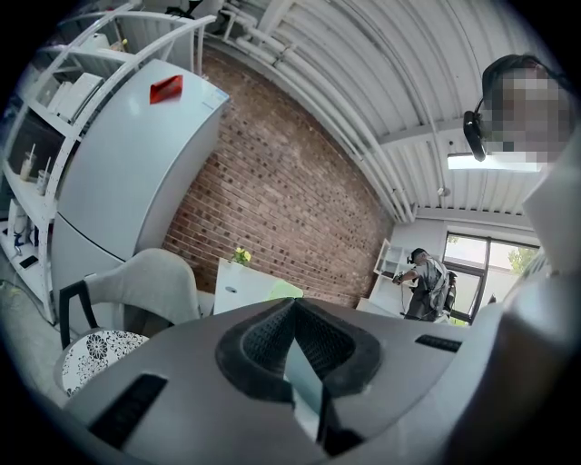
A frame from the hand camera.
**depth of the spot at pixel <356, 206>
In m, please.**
1.93

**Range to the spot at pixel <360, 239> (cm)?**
208

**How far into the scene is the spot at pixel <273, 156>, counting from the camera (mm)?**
1229

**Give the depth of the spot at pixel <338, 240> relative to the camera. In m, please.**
1.80

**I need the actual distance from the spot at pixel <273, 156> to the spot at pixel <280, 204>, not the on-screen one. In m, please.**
0.48

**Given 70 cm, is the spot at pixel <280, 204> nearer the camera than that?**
no

